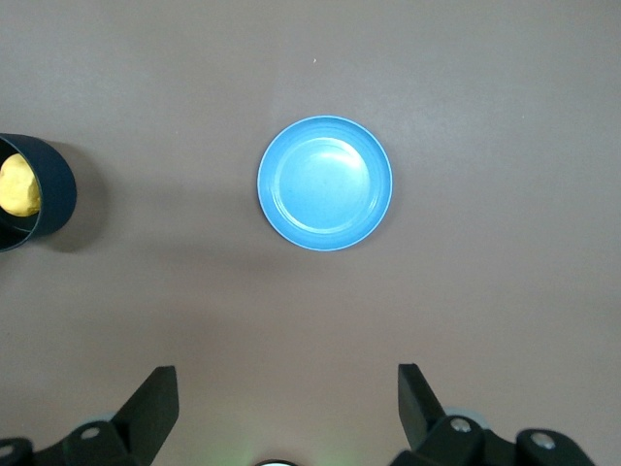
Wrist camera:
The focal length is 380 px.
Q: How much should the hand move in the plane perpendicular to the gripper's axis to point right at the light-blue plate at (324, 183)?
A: 3.2cm right; 8.8cm up.
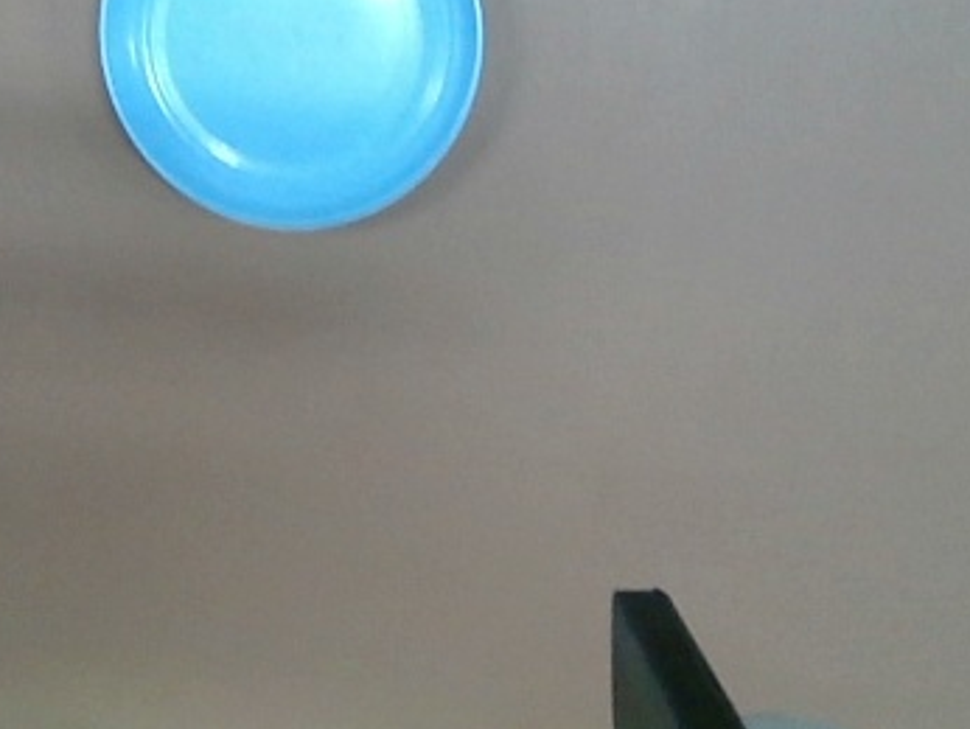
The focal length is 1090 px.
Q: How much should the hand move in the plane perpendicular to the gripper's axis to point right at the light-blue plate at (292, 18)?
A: 2.4cm left; 11.6cm up.
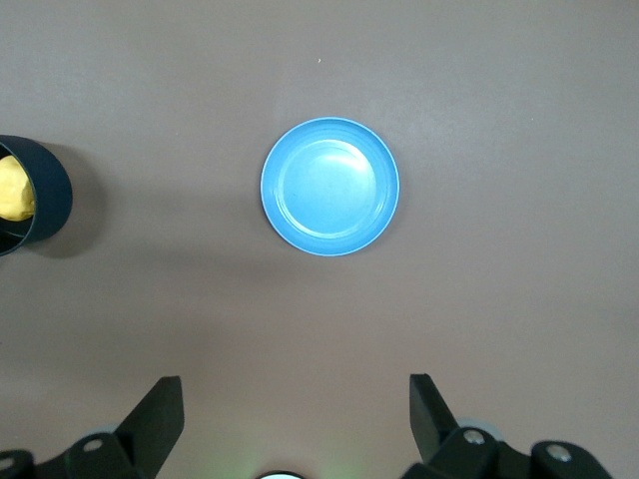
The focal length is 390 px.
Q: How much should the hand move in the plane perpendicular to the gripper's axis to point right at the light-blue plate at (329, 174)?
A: 2.6cm right; 11.0cm up.
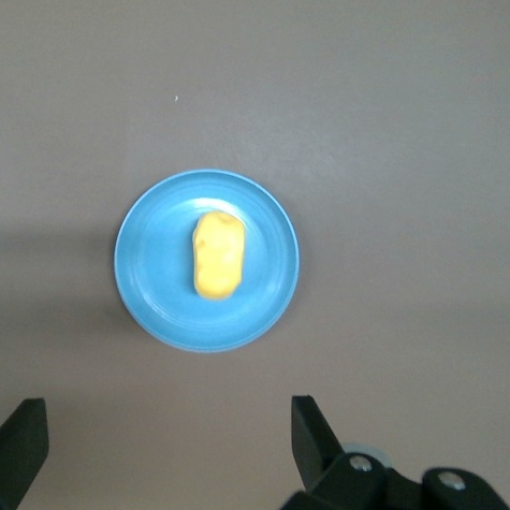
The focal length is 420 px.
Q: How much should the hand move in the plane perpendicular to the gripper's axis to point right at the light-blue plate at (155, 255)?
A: 3.3cm left; 2.3cm up.
